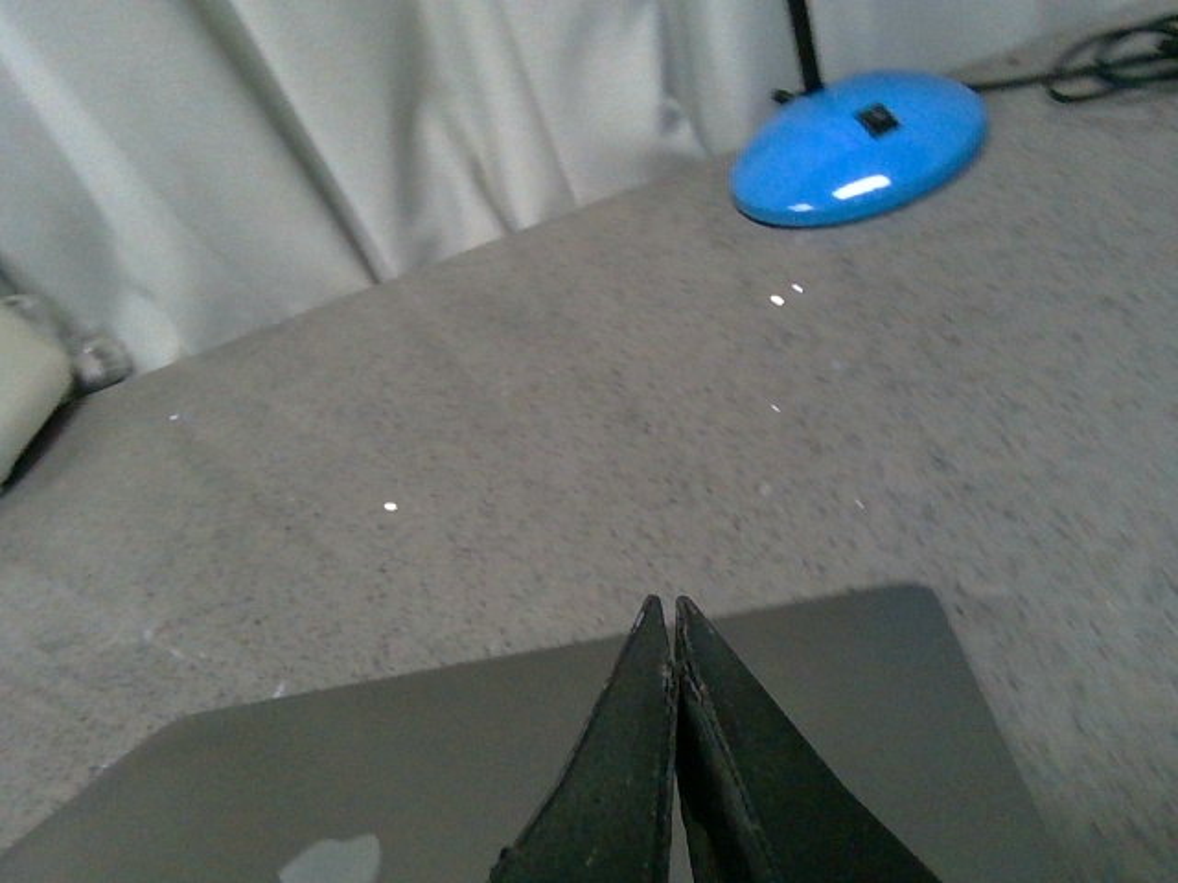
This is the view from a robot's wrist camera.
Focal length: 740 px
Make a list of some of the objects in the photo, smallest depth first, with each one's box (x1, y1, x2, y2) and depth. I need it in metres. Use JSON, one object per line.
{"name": "black cable", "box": [966, 13, 1178, 103], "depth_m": 0.358}
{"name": "blue lamp base", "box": [731, 72, 987, 226], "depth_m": 0.368}
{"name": "white curtain", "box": [0, 0, 1117, 370], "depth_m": 0.501}
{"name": "beige object", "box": [0, 307, 72, 482], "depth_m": 0.626}

